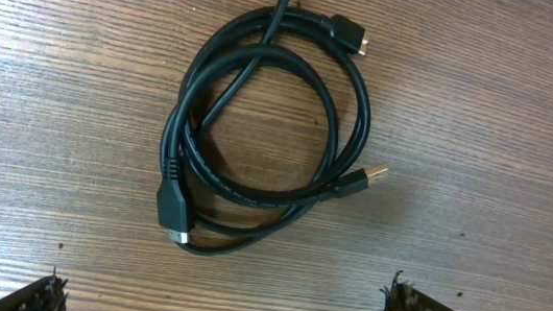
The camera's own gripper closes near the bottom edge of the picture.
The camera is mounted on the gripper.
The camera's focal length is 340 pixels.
left or right from the gripper to the gold-tipped plug at <377, 172>	right
remaining stroke from fingertips to the gold-tipped plug at <377, 172> (millimetres)	100
